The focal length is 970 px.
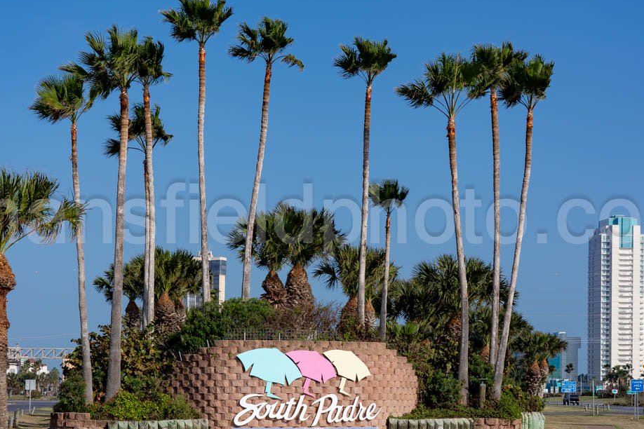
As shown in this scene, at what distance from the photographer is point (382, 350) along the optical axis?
35.1 m

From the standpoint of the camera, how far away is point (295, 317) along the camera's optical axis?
1427 inches

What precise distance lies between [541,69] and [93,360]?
71.8 ft

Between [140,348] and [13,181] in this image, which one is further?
[140,348]

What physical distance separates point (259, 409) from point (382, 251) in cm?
2235

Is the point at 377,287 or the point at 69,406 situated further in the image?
the point at 377,287

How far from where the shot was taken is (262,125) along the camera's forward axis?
43.0 metres

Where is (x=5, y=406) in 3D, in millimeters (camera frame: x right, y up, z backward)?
(-7896, -4796, -23886)

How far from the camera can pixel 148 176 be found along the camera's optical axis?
138 ft

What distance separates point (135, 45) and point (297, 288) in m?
14.8

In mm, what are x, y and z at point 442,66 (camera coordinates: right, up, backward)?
(5056, 6239, -40776)

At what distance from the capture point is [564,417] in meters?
67.4

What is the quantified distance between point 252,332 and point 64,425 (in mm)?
7238

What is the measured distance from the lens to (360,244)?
43.4 metres

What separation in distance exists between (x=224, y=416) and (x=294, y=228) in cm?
1469

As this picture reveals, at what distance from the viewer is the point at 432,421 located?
35.4 metres

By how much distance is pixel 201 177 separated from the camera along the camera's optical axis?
41609mm

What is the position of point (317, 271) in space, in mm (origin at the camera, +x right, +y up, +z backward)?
(-249, -3098, -52297)

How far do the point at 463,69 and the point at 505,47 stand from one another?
2.51m

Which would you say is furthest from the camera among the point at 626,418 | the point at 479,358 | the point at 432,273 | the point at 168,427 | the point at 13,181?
the point at 626,418

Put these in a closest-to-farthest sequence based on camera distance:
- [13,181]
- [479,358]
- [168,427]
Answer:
[13,181]
[168,427]
[479,358]

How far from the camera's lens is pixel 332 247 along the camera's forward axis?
47600 millimetres
